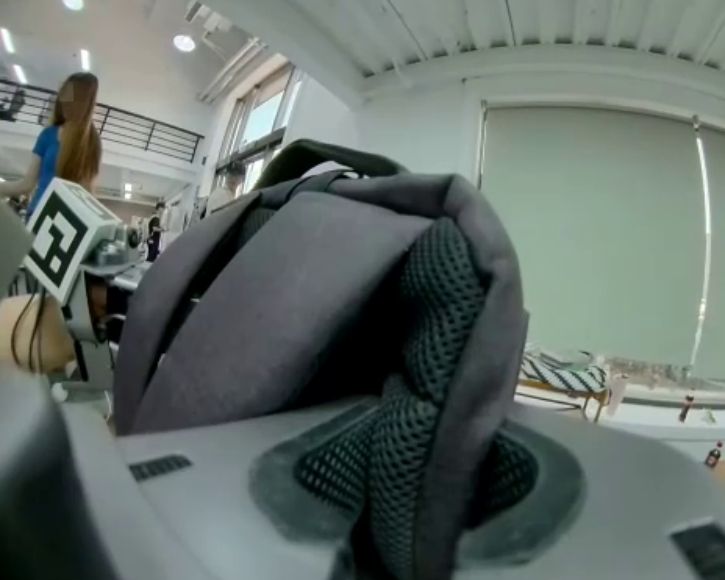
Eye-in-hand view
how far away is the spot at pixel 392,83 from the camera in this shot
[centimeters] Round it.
~160 centimeters
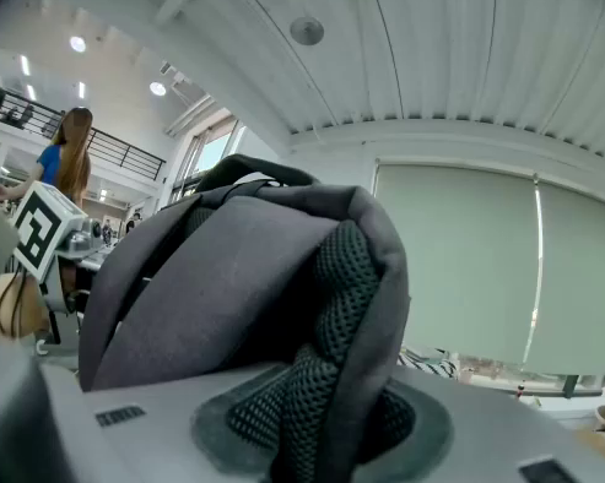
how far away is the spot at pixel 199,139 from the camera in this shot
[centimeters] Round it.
~542 centimeters
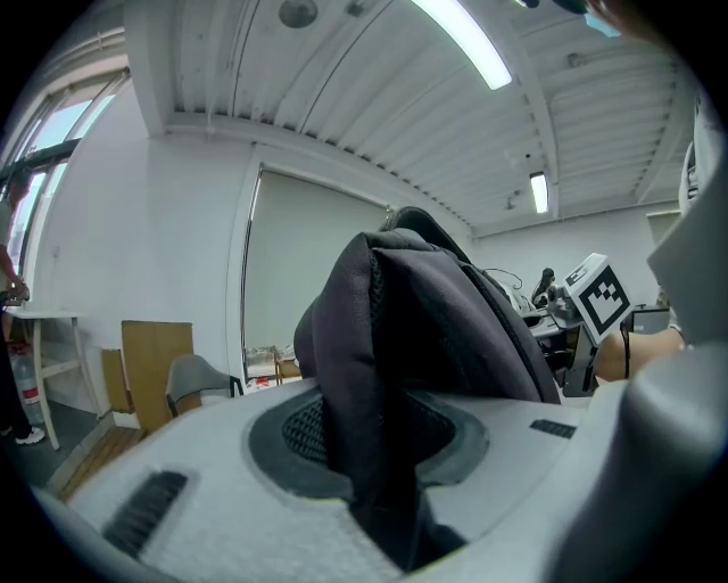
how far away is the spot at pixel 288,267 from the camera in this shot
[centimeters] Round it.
~158 centimeters
